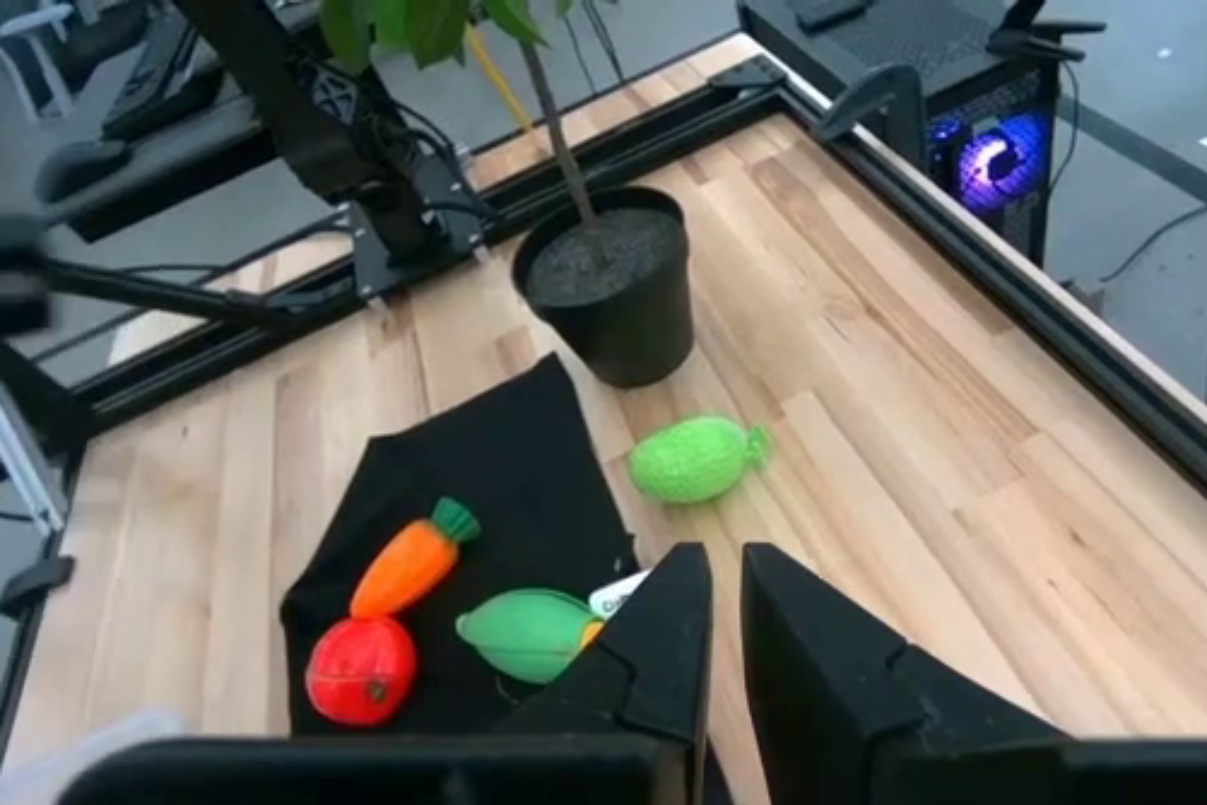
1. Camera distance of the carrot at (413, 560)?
Depth: 47.5 centimeters.
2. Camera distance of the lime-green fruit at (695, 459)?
Depth: 45.4 centimeters.
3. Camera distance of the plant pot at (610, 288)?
Depth: 48.6 centimeters.
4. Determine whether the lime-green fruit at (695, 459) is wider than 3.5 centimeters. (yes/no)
Yes
